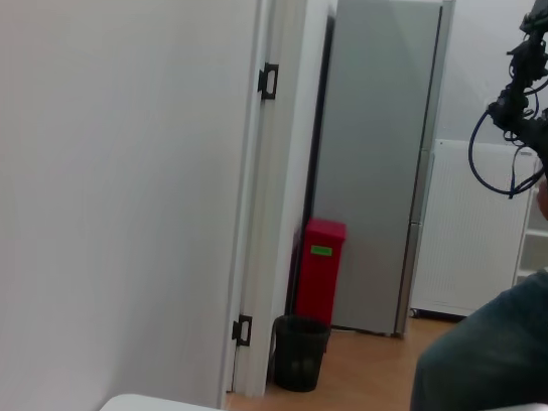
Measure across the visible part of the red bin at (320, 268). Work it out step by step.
Real size ≈ 18.5 cm
Opposite edges: (299, 268), (337, 275)
Size in pixels = sqrt((337 - 299)^2 + (275 - 268)^2) = 39 px
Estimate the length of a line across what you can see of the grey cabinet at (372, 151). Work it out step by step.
Real size ≈ 172.0 cm
Opposite edges: (348, 328), (393, 0)
Size in pixels = sqrt((393 - 348)^2 + (328 - 0)^2) = 331 px
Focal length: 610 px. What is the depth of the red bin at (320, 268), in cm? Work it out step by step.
Depth = focal length * real size / size in pixels = 610 * 18.5 / 39 = 289.4 cm
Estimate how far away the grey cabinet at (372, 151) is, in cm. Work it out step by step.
Depth = focal length * real size / size in pixels = 610 * 172.0 / 331 = 317.0 cm
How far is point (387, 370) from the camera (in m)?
2.91
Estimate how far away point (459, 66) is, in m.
3.51
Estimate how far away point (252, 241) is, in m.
2.40
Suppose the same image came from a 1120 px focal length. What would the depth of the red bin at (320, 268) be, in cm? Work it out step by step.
Depth = focal length * real size / size in pixels = 1120 * 18.5 / 39 = 531.3 cm
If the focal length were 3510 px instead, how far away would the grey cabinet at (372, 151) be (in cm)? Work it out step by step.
Depth = focal length * real size / size in pixels = 3510 * 172.0 / 331 = 1823.9 cm
